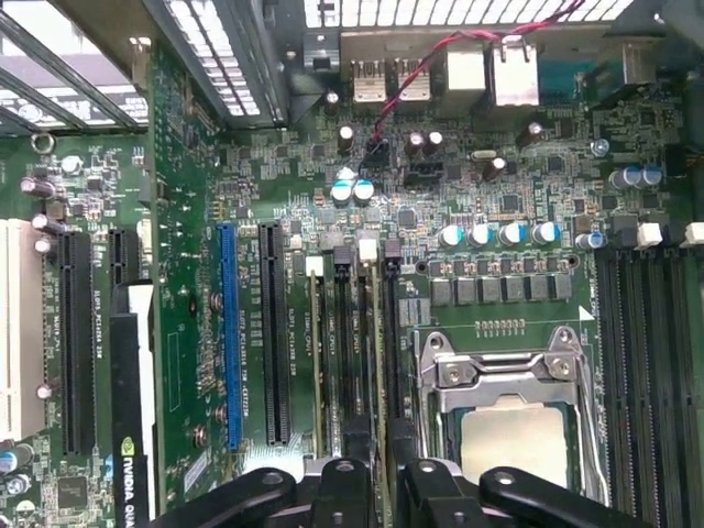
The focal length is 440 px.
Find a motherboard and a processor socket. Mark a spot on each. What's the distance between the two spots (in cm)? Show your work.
Motherboard: at (199, 331), depth ≈ 14.2 cm
Processor socket: at (512, 430), depth ≈ 17.8 cm
Offset across the image ≈ 12.5 cm
Depth offset = 17.8 − 14.2 = 3.6 cm
Distance = √(offset across the image² + depth offset²) = √(12.5² + 3.6²) = 13.0 cm
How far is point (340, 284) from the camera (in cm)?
18.2
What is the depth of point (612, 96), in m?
0.181
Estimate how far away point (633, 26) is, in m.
0.158
